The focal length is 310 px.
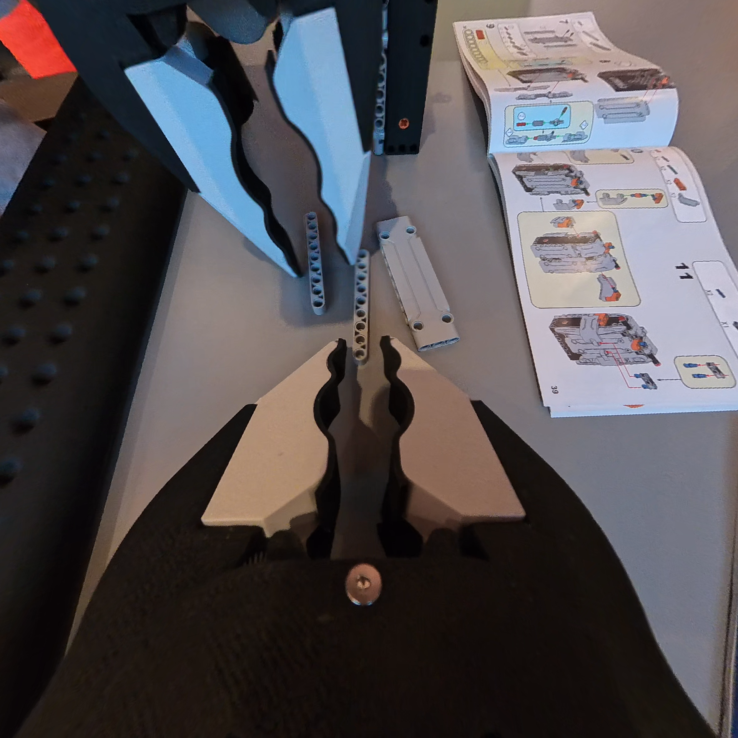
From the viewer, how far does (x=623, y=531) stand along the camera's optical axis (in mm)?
134

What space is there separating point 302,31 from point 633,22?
37.7cm

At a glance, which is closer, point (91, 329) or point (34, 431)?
point (34, 431)

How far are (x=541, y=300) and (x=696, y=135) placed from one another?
195mm

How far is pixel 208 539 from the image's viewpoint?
0.060m

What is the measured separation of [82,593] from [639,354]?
0.282m

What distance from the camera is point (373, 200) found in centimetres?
20.9

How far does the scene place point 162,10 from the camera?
89mm

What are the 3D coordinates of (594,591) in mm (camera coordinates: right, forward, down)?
(38, 53, 38)

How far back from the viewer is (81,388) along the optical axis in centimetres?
14.6

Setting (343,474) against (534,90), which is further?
(534,90)

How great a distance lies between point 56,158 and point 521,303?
30.9 cm

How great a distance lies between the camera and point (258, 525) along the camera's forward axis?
63 mm

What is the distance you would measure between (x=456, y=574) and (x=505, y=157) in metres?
0.248

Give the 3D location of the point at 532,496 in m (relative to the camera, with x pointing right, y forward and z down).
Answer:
(0.036, 0.068, 0.028)

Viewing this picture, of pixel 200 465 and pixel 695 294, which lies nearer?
pixel 200 465

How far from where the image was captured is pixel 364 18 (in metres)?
0.094

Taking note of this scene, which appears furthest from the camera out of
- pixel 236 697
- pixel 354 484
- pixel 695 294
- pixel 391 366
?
pixel 695 294

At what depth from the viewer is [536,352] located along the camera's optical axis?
164 mm

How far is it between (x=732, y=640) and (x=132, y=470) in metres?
0.260

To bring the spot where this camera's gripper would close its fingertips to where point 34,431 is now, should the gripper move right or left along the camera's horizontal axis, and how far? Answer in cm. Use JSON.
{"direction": "left", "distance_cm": 14.5}

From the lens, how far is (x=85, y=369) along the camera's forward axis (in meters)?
0.149

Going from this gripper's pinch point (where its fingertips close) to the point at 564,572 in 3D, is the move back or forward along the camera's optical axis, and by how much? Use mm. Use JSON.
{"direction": "back", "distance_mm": 98}

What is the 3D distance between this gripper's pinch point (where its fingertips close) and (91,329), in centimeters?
13.8

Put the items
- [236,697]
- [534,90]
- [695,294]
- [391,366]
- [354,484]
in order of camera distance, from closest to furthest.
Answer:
1. [236,697]
2. [391,366]
3. [354,484]
4. [695,294]
5. [534,90]

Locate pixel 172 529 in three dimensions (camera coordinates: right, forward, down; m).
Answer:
(-0.039, 0.062, 0.032)

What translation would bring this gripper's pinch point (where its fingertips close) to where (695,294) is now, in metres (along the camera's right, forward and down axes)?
(0.184, 0.020, -0.029)
